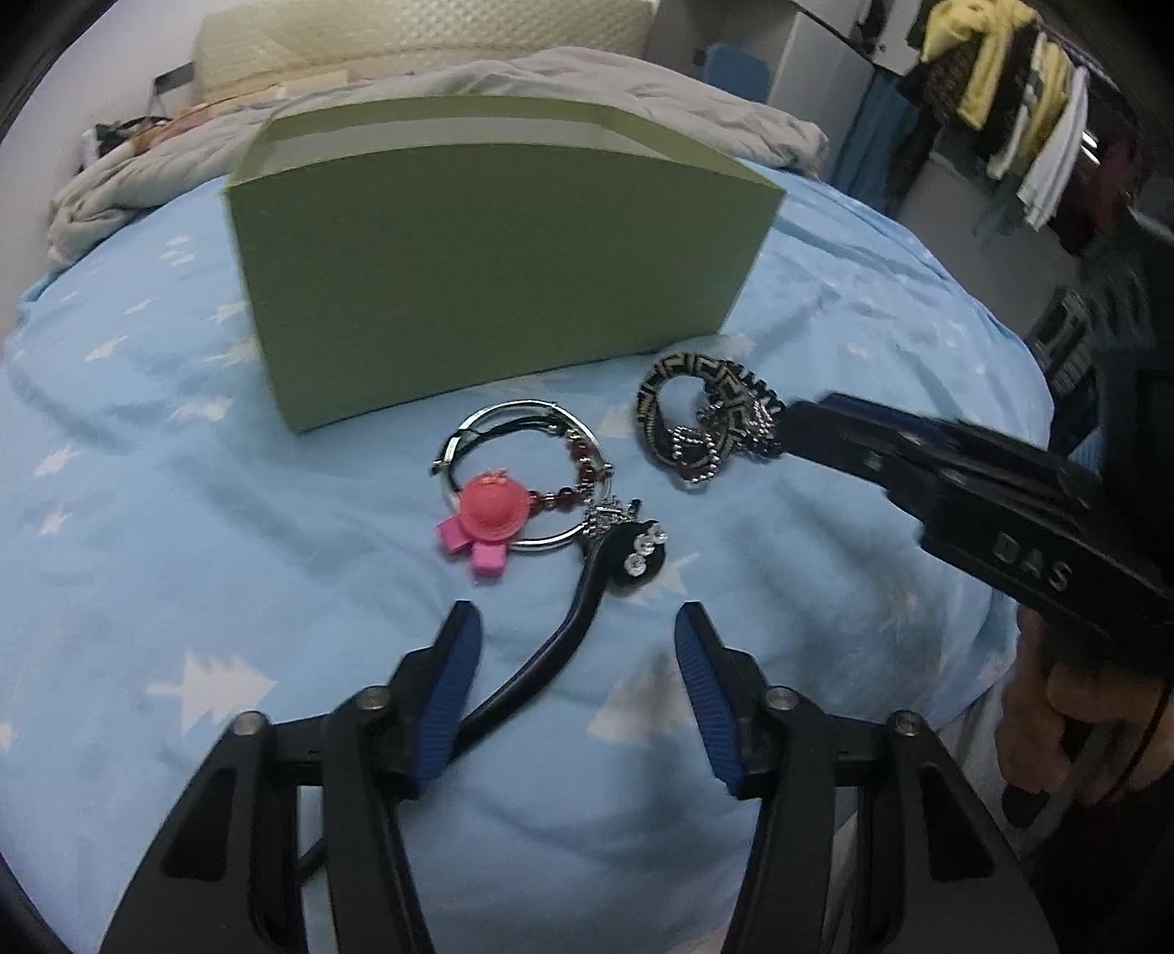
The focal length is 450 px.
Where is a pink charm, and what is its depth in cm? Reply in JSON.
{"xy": [495, 505], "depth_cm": 15.2}
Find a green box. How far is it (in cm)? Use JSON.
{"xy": [425, 246], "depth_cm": 13.1}
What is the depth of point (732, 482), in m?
0.19
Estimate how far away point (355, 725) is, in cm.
6.8
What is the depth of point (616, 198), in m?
0.15
